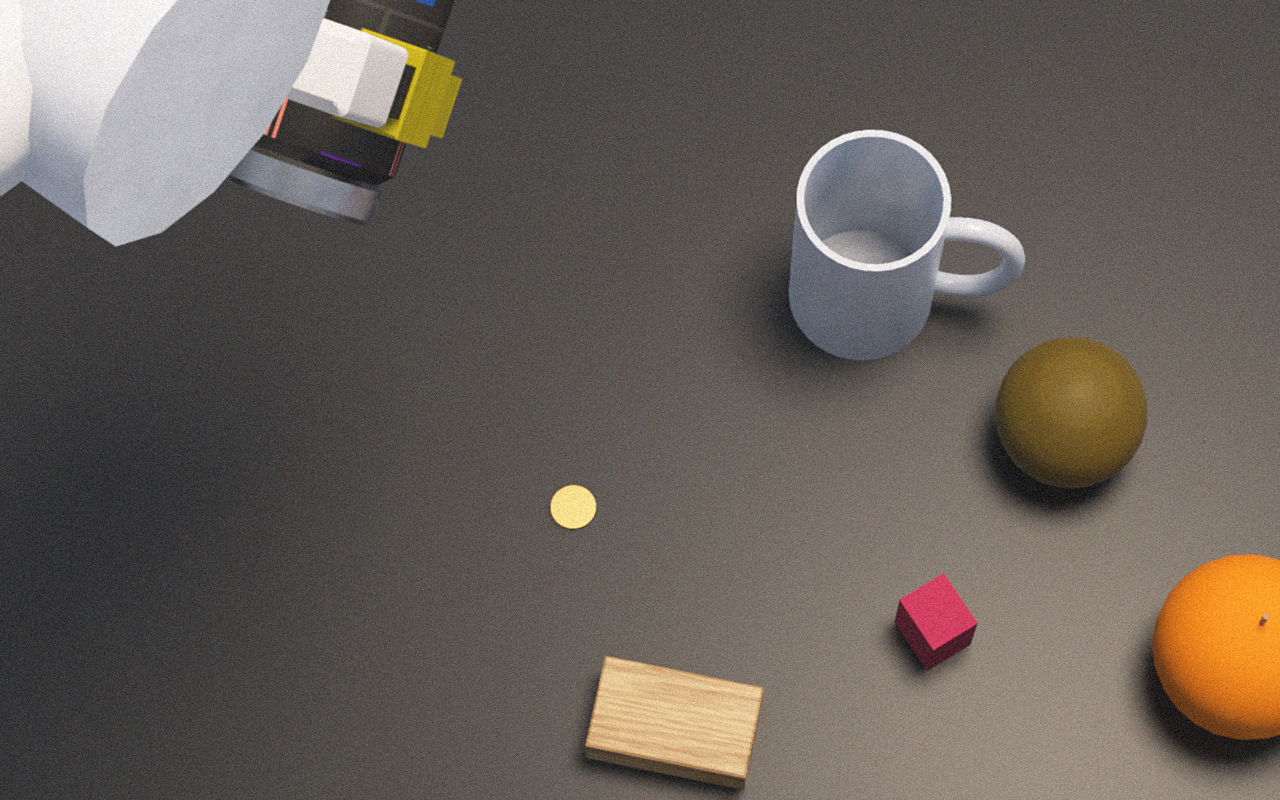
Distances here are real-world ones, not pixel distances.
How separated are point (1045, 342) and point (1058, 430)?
0.156 feet

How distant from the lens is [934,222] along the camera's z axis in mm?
1334

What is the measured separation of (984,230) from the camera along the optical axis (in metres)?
1.305

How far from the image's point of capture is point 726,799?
1314mm

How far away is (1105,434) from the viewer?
4.288ft

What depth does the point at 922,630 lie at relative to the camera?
51.29 inches

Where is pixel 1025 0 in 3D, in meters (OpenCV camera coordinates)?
(0.184, -0.190, 1.445)

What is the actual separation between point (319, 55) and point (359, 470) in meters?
0.456

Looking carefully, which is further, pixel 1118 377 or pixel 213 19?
pixel 1118 377

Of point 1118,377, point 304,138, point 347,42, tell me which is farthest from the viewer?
point 1118,377

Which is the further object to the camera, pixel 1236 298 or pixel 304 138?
pixel 1236 298

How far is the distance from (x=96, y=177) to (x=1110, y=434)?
629 millimetres

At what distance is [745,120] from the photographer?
56.13 inches

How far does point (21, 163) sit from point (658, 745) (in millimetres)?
576

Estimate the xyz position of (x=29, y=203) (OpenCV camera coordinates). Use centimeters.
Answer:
(-28.5, -9.2, 141.6)

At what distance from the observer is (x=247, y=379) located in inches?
54.49

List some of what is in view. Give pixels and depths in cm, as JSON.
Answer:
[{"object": "block", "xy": [935, 621], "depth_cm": 130.4}, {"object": "ball", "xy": [1071, 412], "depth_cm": 130.4}]

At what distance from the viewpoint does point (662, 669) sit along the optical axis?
1310 millimetres
